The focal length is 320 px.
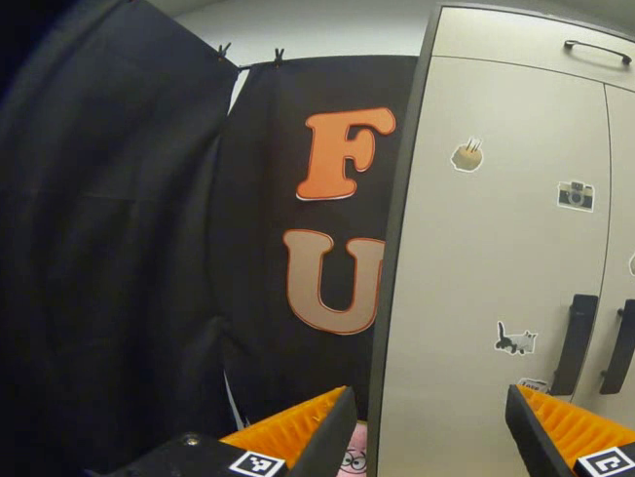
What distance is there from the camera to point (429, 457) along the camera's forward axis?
363 millimetres

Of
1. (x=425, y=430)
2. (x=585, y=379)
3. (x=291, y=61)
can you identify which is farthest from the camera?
(x=291, y=61)

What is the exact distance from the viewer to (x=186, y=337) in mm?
843

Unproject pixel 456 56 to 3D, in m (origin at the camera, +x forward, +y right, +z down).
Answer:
(0.387, 0.190, -0.339)

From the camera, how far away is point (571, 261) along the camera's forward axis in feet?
0.995

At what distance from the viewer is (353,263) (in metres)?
0.880

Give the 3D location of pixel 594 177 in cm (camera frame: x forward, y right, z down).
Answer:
(29.3, 36.9, -10.3)

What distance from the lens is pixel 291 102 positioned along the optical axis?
3.369 feet

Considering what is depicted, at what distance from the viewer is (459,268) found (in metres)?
0.366

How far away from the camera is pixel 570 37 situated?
0.988ft

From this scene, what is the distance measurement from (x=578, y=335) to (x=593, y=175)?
26.1cm

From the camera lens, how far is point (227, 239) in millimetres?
978

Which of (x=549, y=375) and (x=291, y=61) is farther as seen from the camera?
(x=291, y=61)

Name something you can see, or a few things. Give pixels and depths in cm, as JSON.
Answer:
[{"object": "slim handle", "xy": [597, 51], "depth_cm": 27.8}, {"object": "cabinet", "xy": [552, 275], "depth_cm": 31.3}]

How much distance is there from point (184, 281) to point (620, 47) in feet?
4.034

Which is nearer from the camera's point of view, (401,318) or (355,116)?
(401,318)

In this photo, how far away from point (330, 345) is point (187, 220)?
1.999 ft

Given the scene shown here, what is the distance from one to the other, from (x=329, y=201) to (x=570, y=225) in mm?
685
